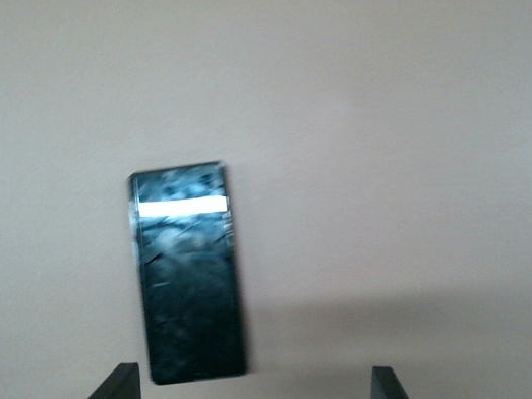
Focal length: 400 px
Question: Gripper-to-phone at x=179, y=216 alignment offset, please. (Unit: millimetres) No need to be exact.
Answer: 65 mm to the left and 57 mm up.

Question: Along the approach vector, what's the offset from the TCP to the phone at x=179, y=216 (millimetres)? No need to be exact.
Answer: The phone at x=179, y=216 is 129 mm ahead.

